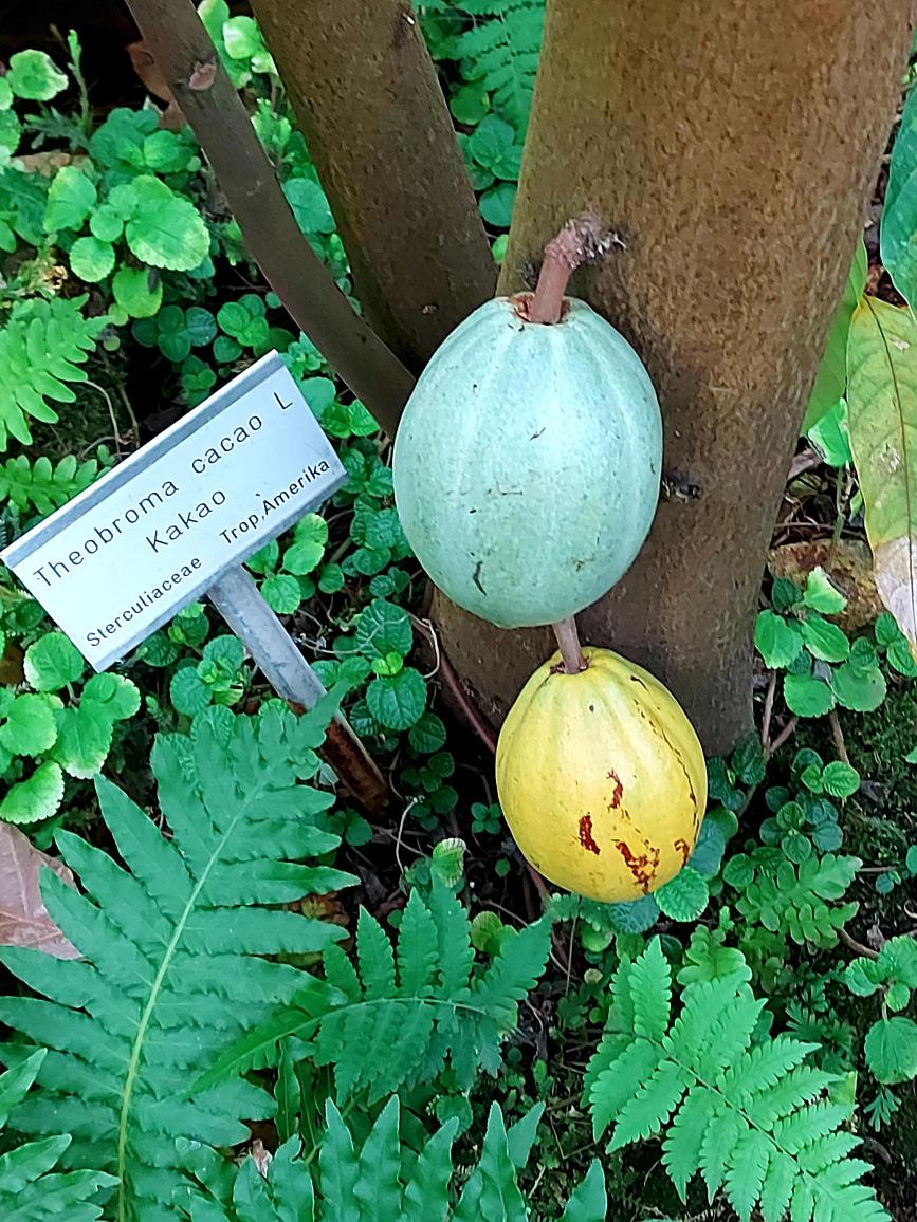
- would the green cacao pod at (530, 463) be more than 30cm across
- no
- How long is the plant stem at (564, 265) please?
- 4.8cm
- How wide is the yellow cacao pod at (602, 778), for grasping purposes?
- 9.9cm
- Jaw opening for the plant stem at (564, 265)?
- 1.4cm
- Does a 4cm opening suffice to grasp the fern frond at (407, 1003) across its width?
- no
